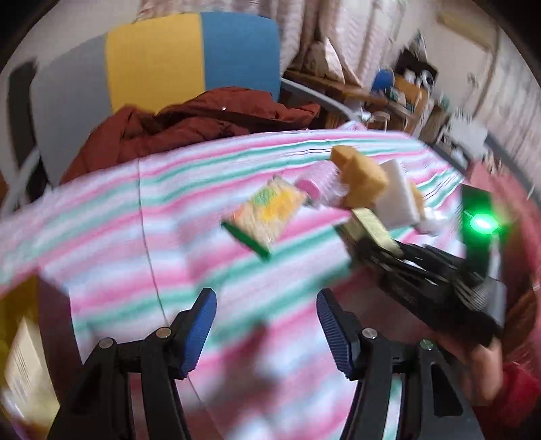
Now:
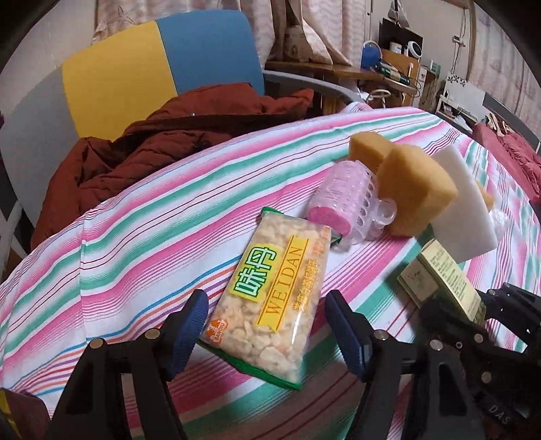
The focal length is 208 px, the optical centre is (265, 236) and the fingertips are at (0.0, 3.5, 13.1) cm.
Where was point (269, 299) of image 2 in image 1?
[267, 210]
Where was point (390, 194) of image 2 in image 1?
[347, 181]
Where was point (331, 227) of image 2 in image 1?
[308, 193]
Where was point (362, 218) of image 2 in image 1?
[328, 190]
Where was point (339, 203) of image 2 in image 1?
[315, 180]
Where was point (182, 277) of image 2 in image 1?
[221, 203]
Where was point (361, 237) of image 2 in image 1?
[326, 201]
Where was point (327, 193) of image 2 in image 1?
[309, 174]
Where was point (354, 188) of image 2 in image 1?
[326, 174]
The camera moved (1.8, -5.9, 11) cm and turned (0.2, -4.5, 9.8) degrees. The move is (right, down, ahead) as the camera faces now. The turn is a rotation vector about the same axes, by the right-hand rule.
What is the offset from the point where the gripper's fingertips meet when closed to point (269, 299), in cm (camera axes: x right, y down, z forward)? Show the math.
In image 1: (267, 210)
Lens distortion: small
With the camera's turn undone = (267, 210) rotated by (-0.2, 4.5, -9.8) degrees = (279, 209)
Shift in y = 209 - 299 = -90 px
Pixels from centre = 209 - 236 = -27 px
Depth = (focal length × move down - pixels from centre × move ahead) / shift = (208 × (-5.9) - (-27) × 11) / (-90) = (-1227.2 - (-297)) / (-90) = -930.2 / (-90) = 10.3 cm
Right of the camera = (x - centre x) × depth / focal length = (269 - 265) × 10.3 / 208 = 0.2 cm
Down from the camera = (y - centre y) × depth / focal length = (299 - 236) × 10.3 / 208 = 3.1 cm
Offset = (right, down, depth) - fingertips = (0.2, 3.1, 10.3) - (0.0, 3.5, 13.1) = (0.2, -0.4, -2.8) cm
Between the fingers? maybe
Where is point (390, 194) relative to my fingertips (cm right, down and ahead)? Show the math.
In image 1: (347, 181)
Lens distortion: too large to triangulate
Depth ≈ 13.5 cm
Right of the camera ≈ 9.5 cm
Down from the camera ≈ -3.2 cm
Offset = (right, down, depth) - fingertips = (9.5, -3.2, 13.5) - (0.0, 3.5, 13.1) = (9.5, -6.7, 0.4) cm
Between the fingers? no
